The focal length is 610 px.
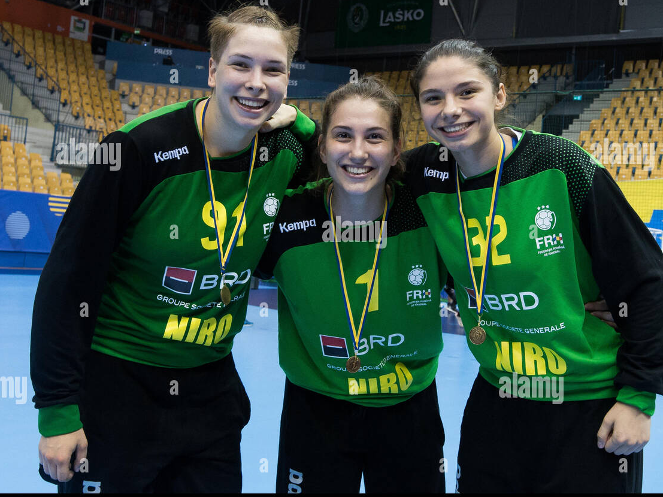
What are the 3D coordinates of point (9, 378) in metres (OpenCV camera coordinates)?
(-2.75, 1.11, 5.33)

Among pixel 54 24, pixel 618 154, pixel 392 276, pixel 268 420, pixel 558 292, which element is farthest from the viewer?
pixel 54 24

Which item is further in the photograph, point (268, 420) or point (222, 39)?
point (268, 420)

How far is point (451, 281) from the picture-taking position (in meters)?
2.35

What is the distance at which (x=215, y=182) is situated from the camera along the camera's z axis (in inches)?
82.1

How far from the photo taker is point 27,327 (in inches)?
305

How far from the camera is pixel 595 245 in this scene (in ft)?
5.85

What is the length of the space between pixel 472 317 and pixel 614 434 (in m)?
0.55

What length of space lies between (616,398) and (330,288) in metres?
1.01

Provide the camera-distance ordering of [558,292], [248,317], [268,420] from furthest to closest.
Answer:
[248,317] → [268,420] → [558,292]

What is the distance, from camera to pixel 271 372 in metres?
6.30

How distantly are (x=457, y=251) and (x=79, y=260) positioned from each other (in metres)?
1.16

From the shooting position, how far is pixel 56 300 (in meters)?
1.83

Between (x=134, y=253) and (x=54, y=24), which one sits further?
(x=54, y=24)

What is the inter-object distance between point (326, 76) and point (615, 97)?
9348mm

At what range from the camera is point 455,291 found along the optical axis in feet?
7.11

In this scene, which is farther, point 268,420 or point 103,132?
point 103,132

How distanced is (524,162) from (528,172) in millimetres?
36

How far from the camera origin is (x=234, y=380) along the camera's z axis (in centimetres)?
226

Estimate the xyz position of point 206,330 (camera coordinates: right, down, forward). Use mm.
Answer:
(-425, 278, 2100)

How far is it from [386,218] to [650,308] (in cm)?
93

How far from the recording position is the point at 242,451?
403cm

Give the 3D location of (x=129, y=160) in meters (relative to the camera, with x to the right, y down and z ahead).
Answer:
(-0.61, -0.27, 1.90)
